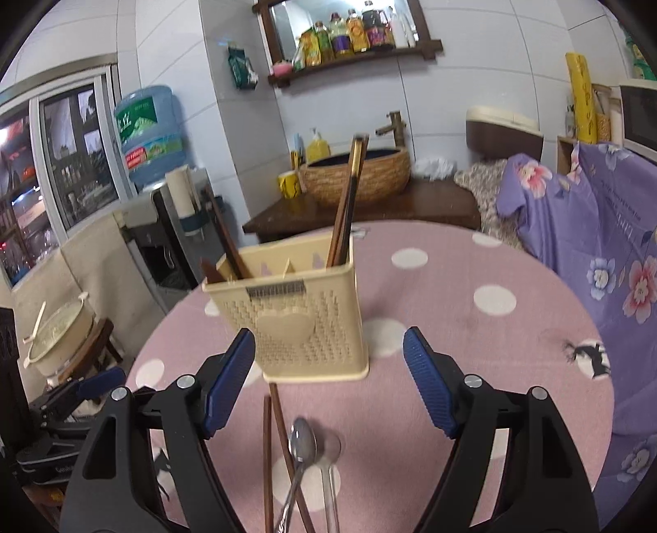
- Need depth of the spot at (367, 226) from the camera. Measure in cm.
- Around 63.2 cm.
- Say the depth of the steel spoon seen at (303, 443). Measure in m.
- 0.188 m.
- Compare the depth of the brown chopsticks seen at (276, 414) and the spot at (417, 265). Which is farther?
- The spot at (417, 265) is the farther one.
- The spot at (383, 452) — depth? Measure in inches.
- It's about 7.3 in away.
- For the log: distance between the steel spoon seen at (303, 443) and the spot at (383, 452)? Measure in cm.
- approx 7.6 cm
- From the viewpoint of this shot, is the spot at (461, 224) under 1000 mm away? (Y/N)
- Y
